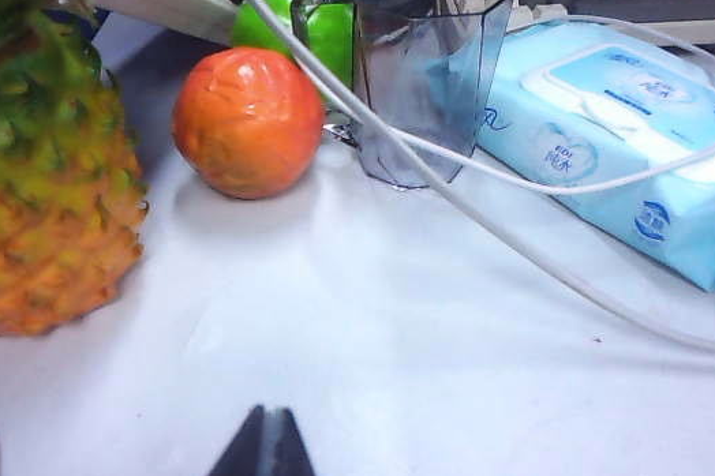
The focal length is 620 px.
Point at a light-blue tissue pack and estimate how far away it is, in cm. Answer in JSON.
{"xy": [591, 105], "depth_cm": 31.7}
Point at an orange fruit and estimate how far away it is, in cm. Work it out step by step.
Position in the image: (249, 112)
Edge pixels: (195, 68), (301, 174)
Span in the image = √((301 - 195)² + (174 - 68)²) = 150 px
Actual span ≈ 7.4 cm
Distance = focal length · actual span / span in the image = 620 · 7.4 / 150 = 30.6 cm
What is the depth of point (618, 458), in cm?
21.6
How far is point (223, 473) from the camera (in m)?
0.080
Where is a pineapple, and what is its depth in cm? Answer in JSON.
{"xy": [15, 191], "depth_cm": 21.5}
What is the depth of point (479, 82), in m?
0.307
